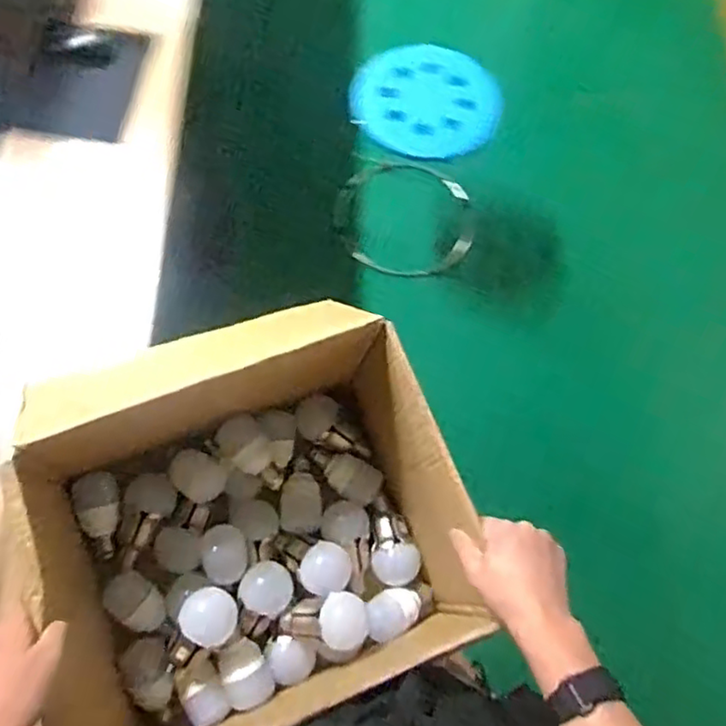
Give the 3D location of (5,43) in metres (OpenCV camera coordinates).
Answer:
(-0.578, -0.517, 1.070)

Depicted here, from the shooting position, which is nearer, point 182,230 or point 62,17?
point 62,17

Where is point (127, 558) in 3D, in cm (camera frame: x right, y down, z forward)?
(-26.9, 22.3, 75.4)

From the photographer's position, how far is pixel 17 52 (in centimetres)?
107.4

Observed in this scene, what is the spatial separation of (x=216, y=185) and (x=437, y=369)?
2.819ft

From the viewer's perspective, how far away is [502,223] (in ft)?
7.046

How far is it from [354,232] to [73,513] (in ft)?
4.783

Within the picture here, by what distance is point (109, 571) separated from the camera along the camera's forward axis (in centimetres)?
75.3

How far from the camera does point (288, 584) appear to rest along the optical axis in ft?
2.477

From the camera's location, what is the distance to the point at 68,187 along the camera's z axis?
1.050 meters

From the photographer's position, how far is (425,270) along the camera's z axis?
6.434 feet

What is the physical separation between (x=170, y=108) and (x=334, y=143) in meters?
0.944

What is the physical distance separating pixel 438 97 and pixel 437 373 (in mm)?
809

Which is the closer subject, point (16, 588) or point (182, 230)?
point (16, 588)

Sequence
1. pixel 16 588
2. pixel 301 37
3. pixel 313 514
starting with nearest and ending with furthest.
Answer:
pixel 16 588 → pixel 313 514 → pixel 301 37

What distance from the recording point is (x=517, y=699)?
57.1cm

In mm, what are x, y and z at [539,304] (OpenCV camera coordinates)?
(550, -183, 2058)

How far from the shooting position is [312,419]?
2.692 feet

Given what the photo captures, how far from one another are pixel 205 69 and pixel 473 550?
169.4 cm

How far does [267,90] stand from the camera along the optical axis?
1904 millimetres

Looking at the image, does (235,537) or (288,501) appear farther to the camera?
(288,501)

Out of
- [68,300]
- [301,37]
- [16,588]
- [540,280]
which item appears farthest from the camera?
[540,280]

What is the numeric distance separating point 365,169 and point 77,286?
1150mm
